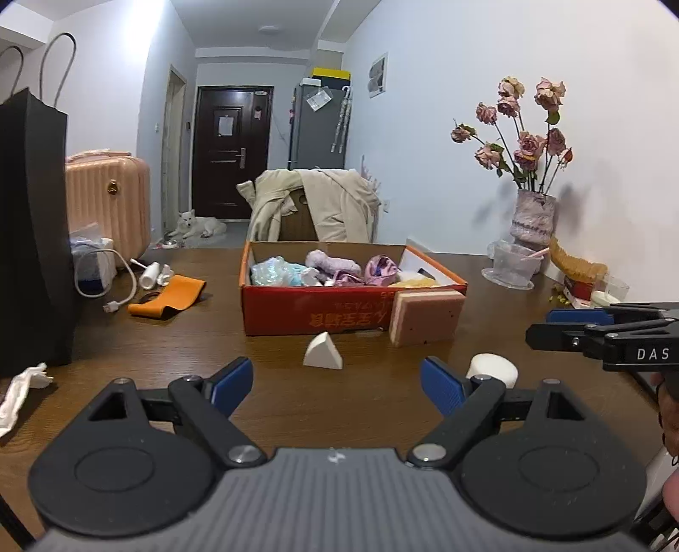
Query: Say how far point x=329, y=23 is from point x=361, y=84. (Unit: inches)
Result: 38.7 in
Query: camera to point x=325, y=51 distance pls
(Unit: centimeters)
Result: 308.6 cm
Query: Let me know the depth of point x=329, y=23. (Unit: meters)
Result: 2.526 m
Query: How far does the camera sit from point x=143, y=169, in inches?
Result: 21.8 in
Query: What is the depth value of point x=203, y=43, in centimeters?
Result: 313.7 cm
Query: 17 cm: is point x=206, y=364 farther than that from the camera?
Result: yes
